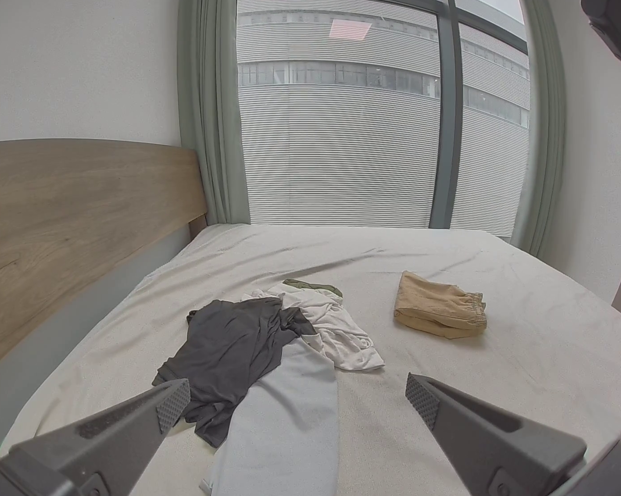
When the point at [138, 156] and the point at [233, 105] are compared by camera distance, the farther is the point at [233, 105].
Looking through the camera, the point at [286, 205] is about 149.5 cm away.
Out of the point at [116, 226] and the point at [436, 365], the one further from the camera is the point at [116, 226].
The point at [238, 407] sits 28.2 cm from the camera.
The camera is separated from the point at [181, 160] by 102.8 cm.
